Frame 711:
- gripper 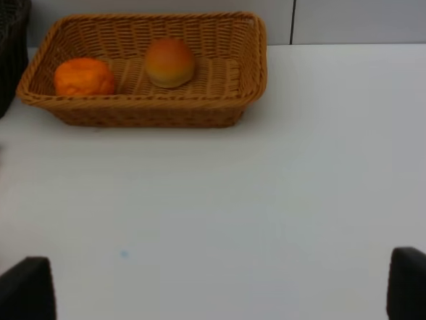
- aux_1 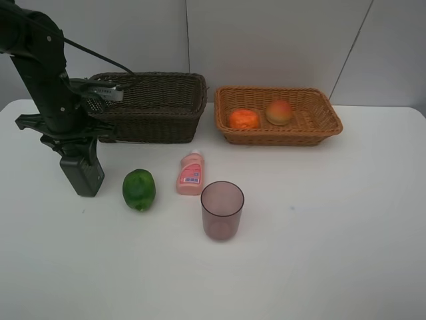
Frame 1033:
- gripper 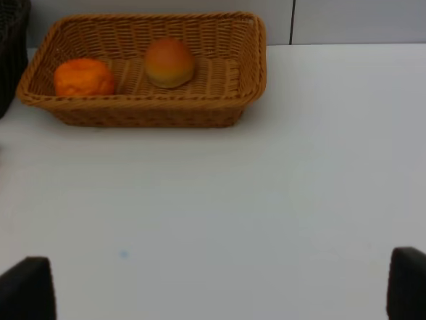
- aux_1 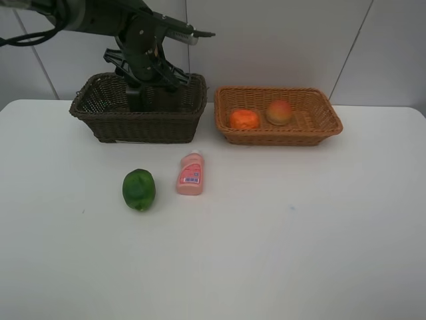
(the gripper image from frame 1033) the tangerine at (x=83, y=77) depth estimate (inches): 20.3
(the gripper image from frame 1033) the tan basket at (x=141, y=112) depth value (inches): 20.1
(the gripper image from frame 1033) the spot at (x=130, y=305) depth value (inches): 15.4
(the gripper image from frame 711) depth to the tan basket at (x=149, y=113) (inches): 20.2
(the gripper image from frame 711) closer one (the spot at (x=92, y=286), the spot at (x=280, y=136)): spot at (x=92, y=286)
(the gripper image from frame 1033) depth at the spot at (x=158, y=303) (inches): 15.4
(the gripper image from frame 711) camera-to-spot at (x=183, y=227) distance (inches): 17.5
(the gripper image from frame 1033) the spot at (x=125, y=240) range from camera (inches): 17.2
